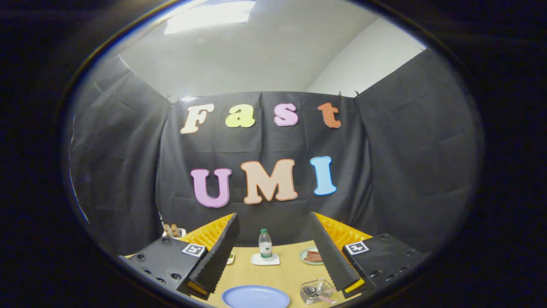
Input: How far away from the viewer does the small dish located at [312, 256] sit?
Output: approximately 55.3 centimeters
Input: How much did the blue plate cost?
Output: The photo doesn't show what the blue plate cost, so I can't tell.
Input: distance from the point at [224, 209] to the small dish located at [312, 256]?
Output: approximately 66.6 centimeters
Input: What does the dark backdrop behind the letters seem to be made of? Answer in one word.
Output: Fabric
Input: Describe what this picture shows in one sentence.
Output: A fisheye view past two black and yellow gripper fingers shows a table with a bottle, a blue plate and a few other items, in front of a black backdrop with colorful letters spelling "Fast UMI".
